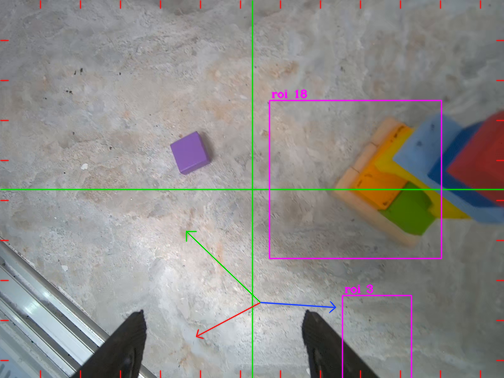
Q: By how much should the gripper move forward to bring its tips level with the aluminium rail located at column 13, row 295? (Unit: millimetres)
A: 122 mm.
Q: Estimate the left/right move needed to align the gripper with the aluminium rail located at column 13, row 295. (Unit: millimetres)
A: Left: 248 mm.
